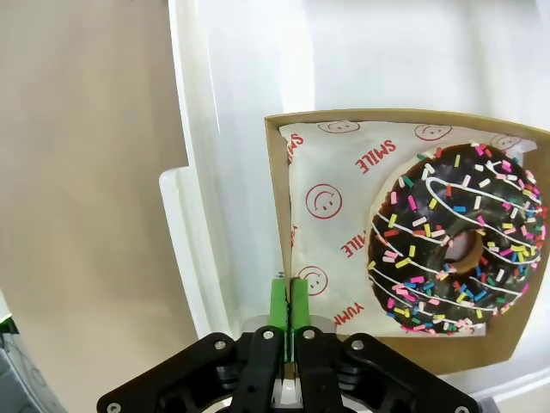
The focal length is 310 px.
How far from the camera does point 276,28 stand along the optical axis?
137 mm

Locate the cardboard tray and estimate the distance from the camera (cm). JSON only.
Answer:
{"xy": [468, 354], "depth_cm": 15.8}

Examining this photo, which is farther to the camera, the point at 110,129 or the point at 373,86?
the point at 110,129

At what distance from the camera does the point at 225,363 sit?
0.10 meters

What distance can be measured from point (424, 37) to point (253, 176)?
116 millimetres

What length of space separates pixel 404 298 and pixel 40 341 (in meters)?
0.35

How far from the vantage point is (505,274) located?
12.7 cm

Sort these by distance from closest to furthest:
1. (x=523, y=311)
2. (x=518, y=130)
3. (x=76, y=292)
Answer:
(x=518, y=130) < (x=523, y=311) < (x=76, y=292)

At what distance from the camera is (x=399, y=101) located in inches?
5.49

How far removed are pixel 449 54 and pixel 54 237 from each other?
29.1cm

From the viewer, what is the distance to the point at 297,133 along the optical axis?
0.489 ft

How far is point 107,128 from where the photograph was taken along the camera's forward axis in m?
0.17

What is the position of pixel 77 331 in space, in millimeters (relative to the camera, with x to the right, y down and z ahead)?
(-180, 107, 229)

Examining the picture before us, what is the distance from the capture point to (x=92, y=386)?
0.25 m

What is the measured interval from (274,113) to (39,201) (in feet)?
0.64

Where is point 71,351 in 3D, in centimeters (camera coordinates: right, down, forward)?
(-20.2, 13.6, 24.1)

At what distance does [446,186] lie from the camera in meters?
0.12

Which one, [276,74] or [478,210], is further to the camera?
[276,74]
